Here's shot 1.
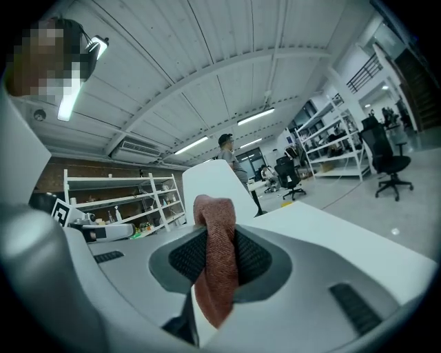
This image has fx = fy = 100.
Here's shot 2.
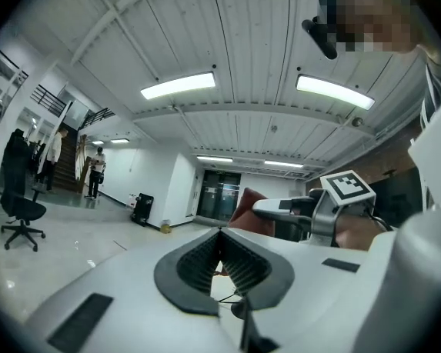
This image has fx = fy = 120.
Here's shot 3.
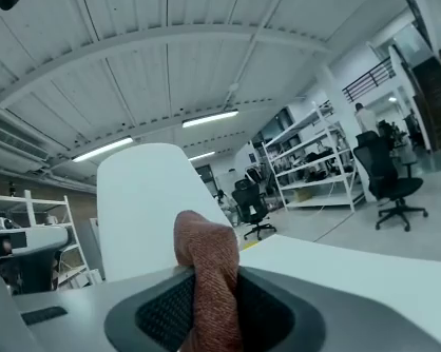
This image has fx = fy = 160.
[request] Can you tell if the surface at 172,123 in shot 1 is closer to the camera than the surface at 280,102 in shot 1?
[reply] Yep.
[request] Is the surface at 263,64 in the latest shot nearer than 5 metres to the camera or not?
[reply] Yep.
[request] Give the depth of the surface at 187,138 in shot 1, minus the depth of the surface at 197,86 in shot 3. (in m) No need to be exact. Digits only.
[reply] 0.8
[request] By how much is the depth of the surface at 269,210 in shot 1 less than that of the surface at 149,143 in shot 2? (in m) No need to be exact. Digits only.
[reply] 1.1
